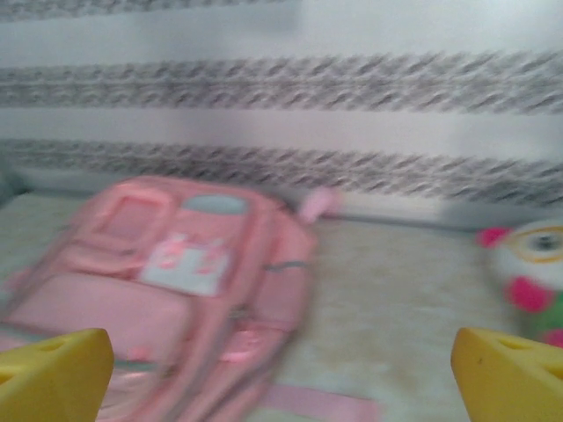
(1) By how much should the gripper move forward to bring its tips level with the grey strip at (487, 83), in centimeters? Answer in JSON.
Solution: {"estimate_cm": 36.1}
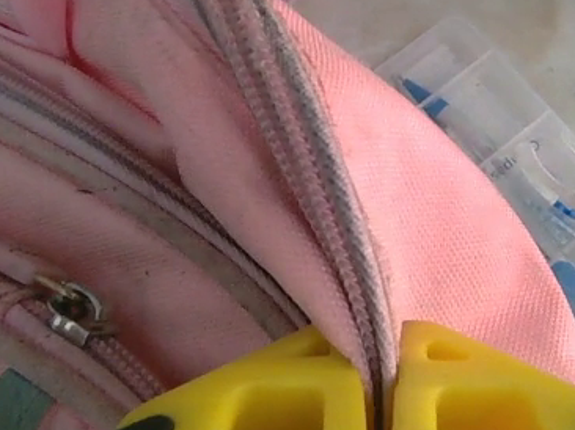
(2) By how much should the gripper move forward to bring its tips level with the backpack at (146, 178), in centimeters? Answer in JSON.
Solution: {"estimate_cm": 4.6}
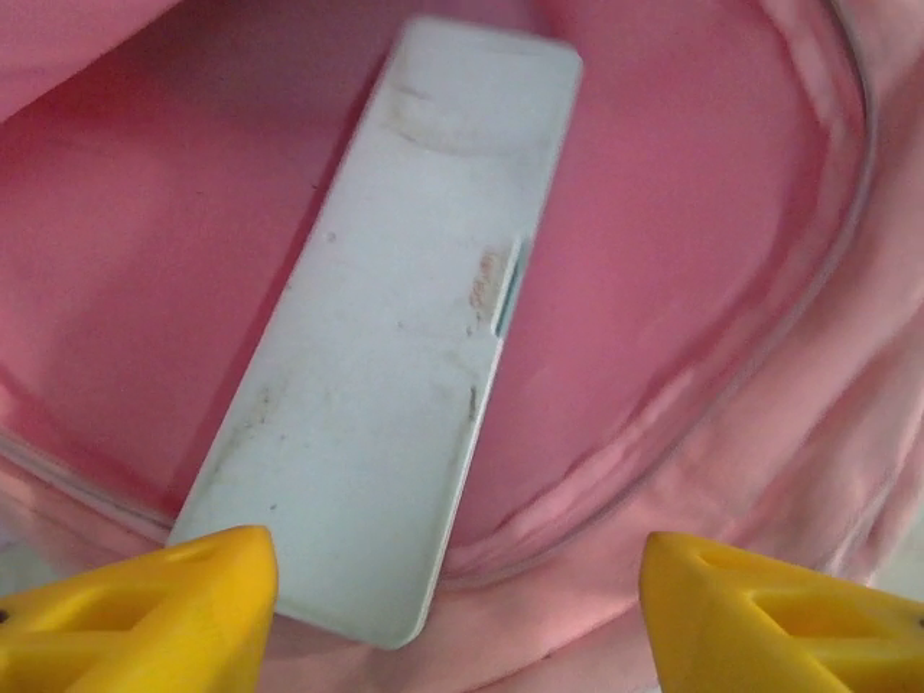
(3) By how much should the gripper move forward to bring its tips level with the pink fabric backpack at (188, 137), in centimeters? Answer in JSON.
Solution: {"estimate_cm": 13.4}
